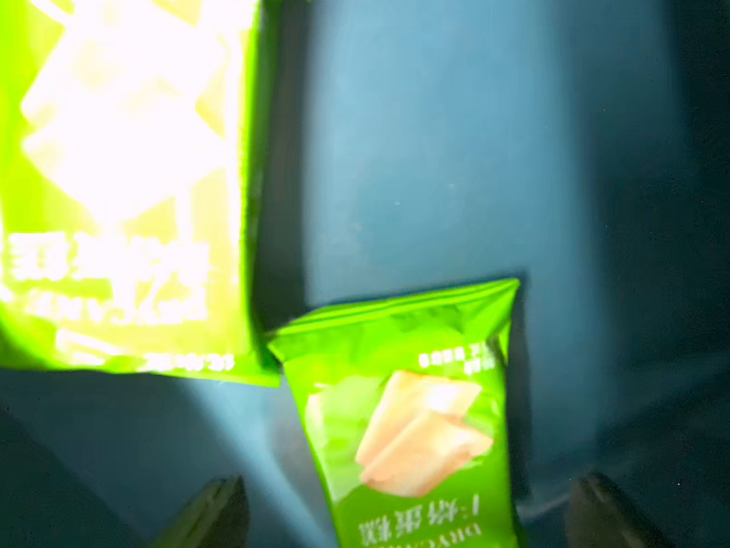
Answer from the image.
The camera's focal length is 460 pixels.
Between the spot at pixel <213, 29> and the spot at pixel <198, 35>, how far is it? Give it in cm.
0.3 cm.
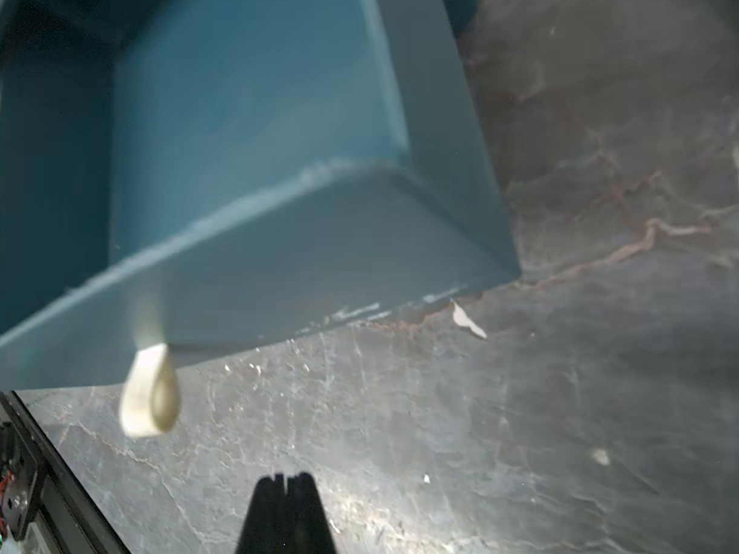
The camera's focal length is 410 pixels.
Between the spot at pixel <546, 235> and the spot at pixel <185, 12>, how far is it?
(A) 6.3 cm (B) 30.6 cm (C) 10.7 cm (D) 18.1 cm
D
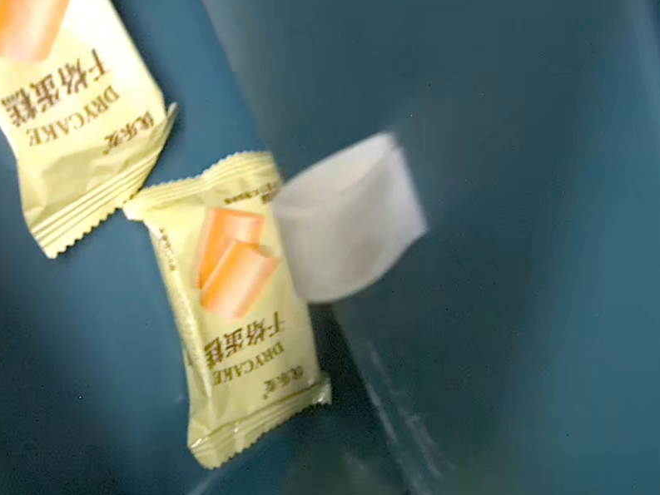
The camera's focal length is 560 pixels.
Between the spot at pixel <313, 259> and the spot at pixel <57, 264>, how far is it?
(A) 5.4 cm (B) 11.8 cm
B
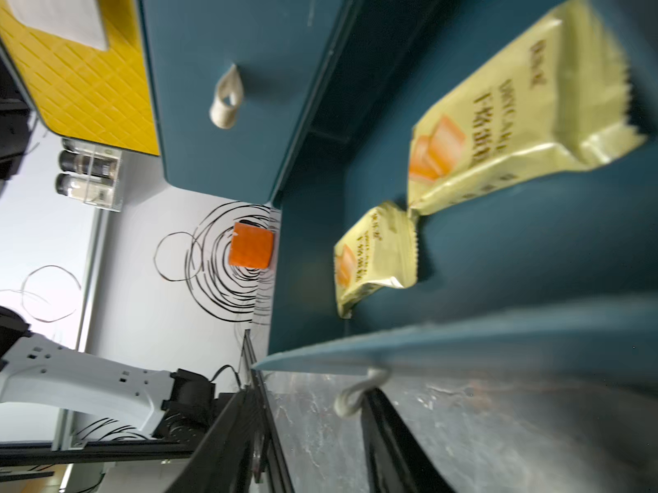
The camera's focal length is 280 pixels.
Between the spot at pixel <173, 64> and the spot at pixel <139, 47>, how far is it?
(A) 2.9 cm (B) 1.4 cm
A
